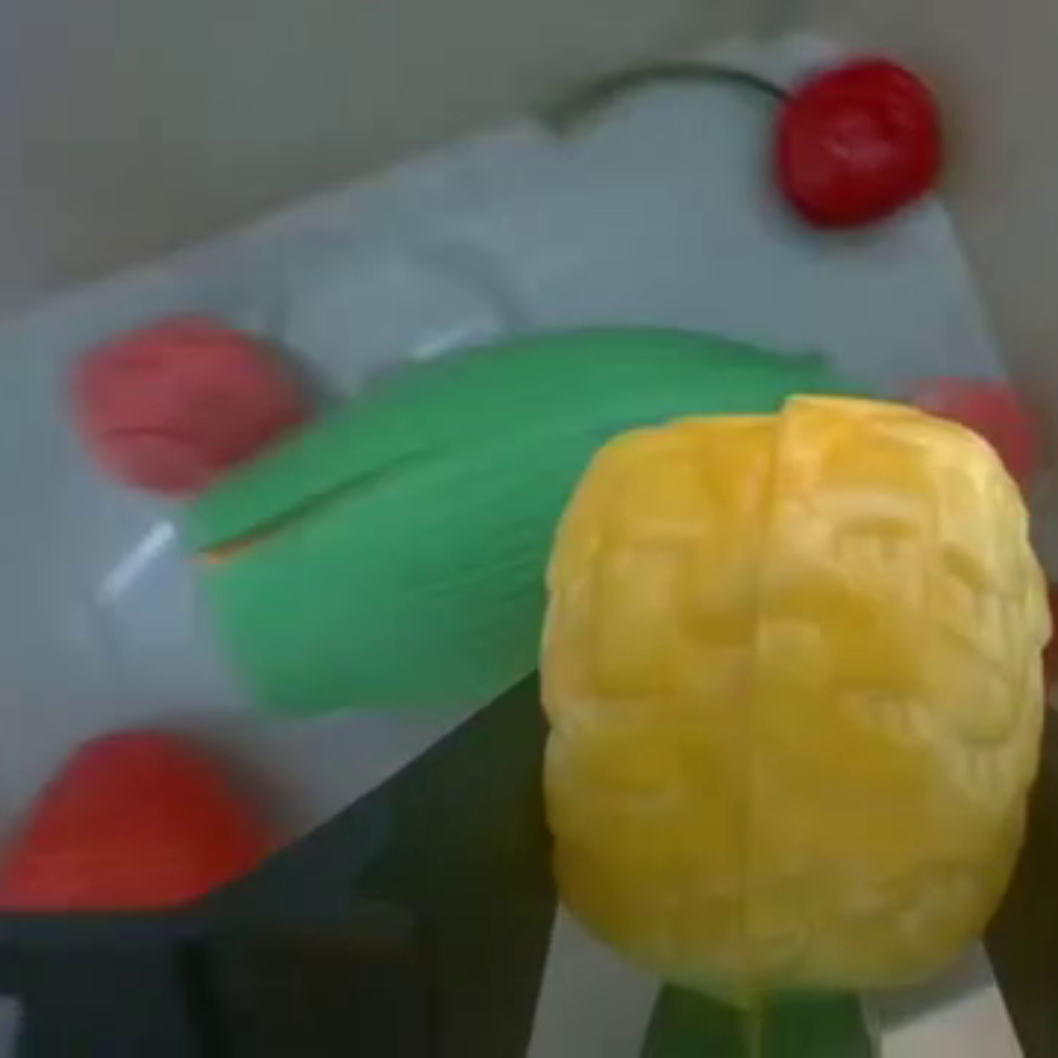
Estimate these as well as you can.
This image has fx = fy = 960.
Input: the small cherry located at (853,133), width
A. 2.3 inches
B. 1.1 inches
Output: B.
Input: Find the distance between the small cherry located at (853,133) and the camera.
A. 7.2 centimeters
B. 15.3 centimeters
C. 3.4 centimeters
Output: B.
